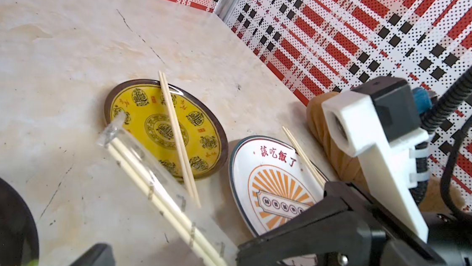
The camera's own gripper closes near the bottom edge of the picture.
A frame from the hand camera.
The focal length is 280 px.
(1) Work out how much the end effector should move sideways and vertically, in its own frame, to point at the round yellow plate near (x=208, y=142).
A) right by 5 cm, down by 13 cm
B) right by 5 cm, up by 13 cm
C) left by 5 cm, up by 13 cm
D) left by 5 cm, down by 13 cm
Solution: D) left by 5 cm, down by 13 cm
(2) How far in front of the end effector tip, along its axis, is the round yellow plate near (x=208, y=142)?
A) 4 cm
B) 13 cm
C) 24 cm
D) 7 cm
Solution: C) 24 cm
